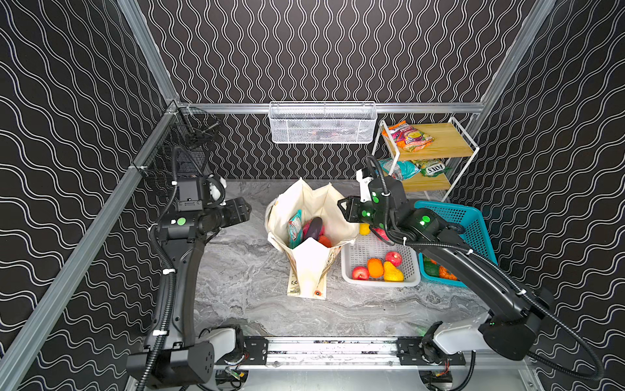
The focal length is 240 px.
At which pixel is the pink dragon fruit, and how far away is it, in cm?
(306, 225), 96.6 cm
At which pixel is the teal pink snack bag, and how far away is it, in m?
(295, 225), 0.876 m
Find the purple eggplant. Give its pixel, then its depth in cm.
(316, 224), 93.2 cm
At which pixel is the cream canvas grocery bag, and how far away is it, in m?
(307, 263), 0.705 m
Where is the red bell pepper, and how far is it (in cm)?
(322, 239), 89.3 cm
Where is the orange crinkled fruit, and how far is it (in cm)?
(375, 265), 88.2 cm
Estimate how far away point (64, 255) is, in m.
0.525
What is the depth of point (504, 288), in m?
0.417
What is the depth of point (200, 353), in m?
0.412
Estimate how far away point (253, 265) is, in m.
0.946
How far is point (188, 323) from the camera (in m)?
0.416
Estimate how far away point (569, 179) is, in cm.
108.9
